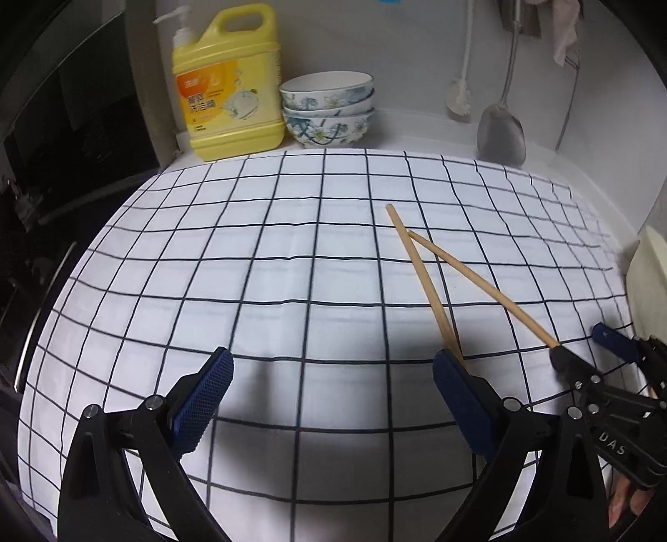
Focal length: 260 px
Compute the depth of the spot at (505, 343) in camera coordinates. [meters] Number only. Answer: 0.140
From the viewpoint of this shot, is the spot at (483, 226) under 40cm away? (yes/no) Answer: yes
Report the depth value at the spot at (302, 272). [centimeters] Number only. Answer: 17.9
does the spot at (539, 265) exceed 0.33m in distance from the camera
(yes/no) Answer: no
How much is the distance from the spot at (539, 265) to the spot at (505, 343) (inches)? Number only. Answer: 4.2
